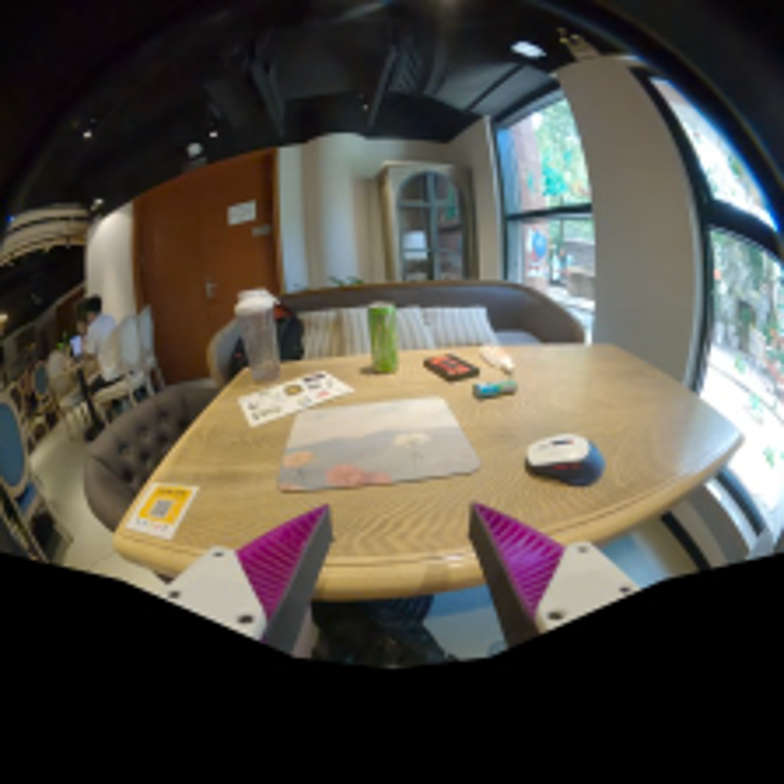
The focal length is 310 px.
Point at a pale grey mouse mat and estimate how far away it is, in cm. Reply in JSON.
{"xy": [379, 442], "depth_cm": 43.4}
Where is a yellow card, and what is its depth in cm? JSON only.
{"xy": [162, 512], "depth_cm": 29.3}
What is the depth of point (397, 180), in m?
2.265
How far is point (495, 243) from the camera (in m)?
2.311
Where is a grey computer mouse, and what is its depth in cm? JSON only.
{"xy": [565, 456], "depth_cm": 31.7}
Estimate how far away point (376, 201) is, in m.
2.656
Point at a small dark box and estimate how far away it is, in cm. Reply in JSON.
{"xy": [456, 365], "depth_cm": 65.2}
